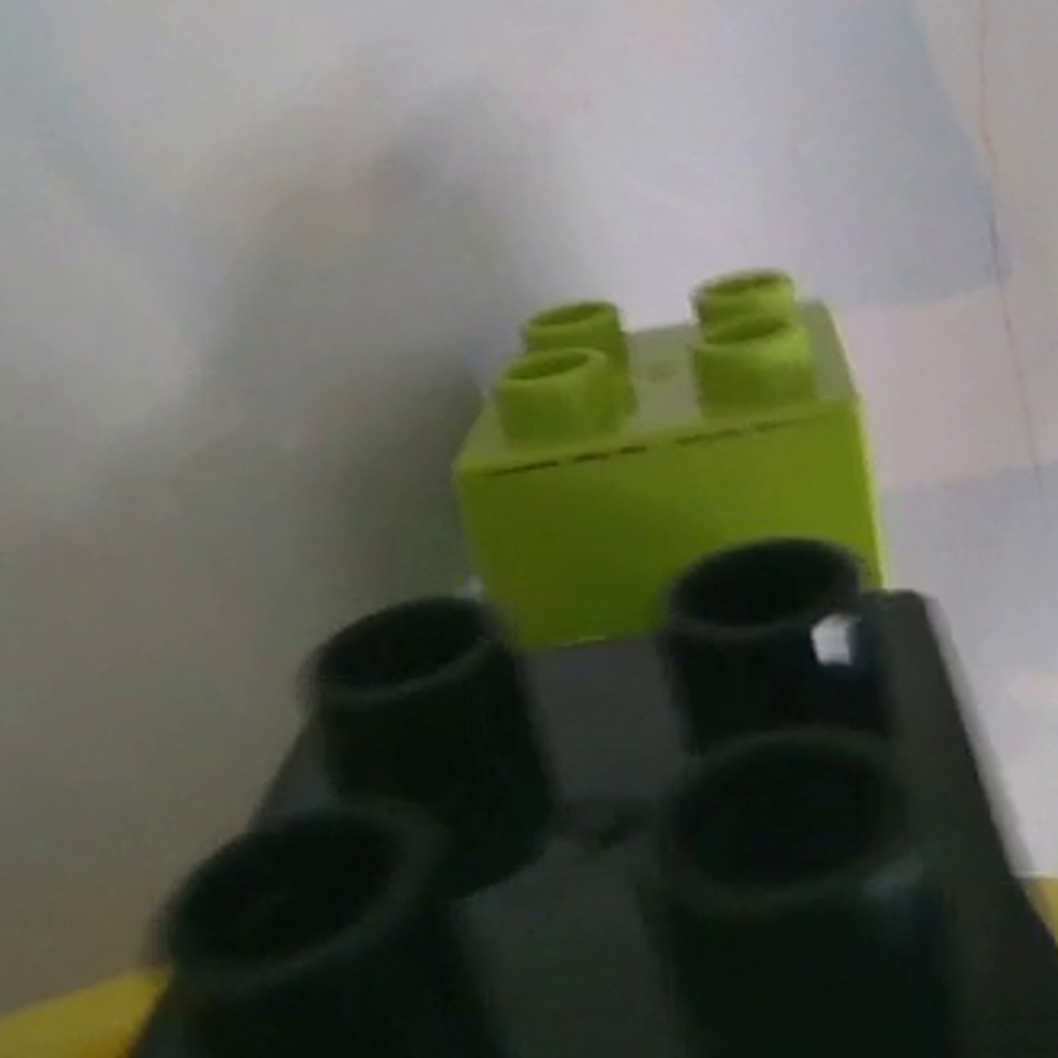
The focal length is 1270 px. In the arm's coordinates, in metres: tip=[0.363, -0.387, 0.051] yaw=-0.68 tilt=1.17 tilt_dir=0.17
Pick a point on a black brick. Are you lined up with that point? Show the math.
Black brick: pixel (625, 892)
Spot straight below the gripper: (439, 934)
Error right in the picture ≈ -0.027 m, after correcting for the viewing angle (in raw pixels, the point is right of the landing spot)
Error up in the picture ≈ 0.004 m
Picture right, in the arm's axes = (cos(yaw), sin(yaw)) = (cos(-0.68), sin(-0.68)) = (0.778, -0.629)
Picture up, in the arm's axes = (-sin(yaw), cos(yaw)) = (0.629, 0.778)
Move = error right * picture right + error up * picture up = -0.027 * (0.778, -0.629) + 0.004 * (0.629, 0.778) = (-0.018, 0.020) m
Goal = tip + move = (0.363, -0.387) + (-0.018, 0.020) = (0.345, -0.367) m
Length of the move = sqrt((-0.018)^2 + 0.020^2) = 0.027 m
Lined up (within 0.02 m)? 0.027 >= 0.02, so no
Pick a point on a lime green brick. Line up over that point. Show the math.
Lime green brick: pixel (673, 458)
Spot straight below the gripper: (439, 934)
Error right in the picture ≈ -0.011 m, after correcting for the viewing angle (in raw pixels, the point is right of the landing spot)
Error up in the picture ≈ 0.035 m
Picture right, in the arm's axes = (cos(yaw), sin(yaw)) = (cos(-0.68), sin(-0.68)) = (0.778, -0.629)
Picture up, in the arm's axes = (-sin(yaw), cos(yaw)) = (0.629, 0.778)
Move = error right * picture right + error up * picture up = -0.011 * (0.778, -0.629) + 0.035 * (0.629, 0.778) = (0.013, 0.034) m
Goal = tip + move = (0.363, -0.387) + (0.013, 0.034) = (0.376, -0.353) m
Length of the move = sqrt(0.013^2 + 0.034^2) = 0.036 m
Lined up already (within 0.02 m)? 0.036 >= 0.02, so no
